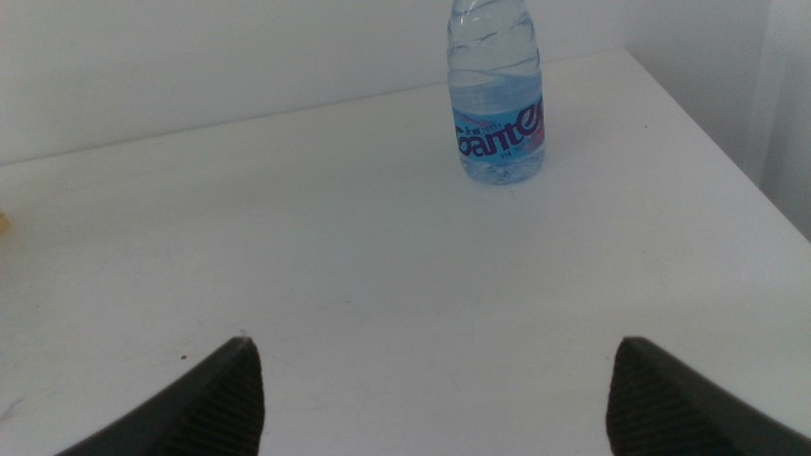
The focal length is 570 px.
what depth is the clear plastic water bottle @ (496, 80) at roughly 15.0 in
